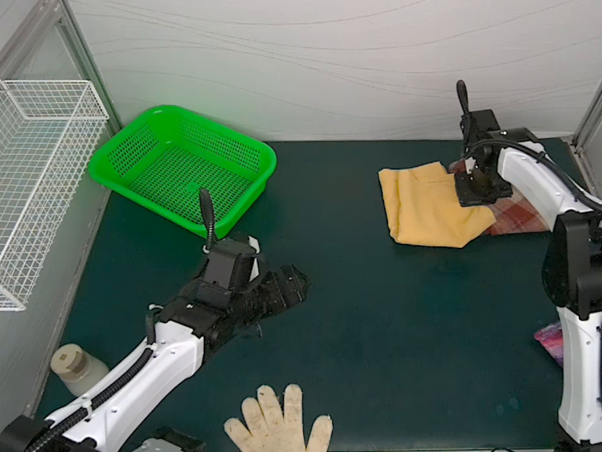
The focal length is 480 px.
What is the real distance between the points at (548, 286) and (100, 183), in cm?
90.0
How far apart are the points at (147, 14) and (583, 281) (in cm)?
92.8
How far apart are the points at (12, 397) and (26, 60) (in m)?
0.58
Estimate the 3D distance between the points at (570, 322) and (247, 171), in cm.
77.5
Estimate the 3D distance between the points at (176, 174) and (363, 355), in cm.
61.8
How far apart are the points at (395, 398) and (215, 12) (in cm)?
81.8
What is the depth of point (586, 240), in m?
0.59
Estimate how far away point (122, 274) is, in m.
1.01
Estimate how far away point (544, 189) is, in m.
0.66
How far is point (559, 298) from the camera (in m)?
0.62
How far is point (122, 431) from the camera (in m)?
0.47
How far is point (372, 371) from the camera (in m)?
0.88
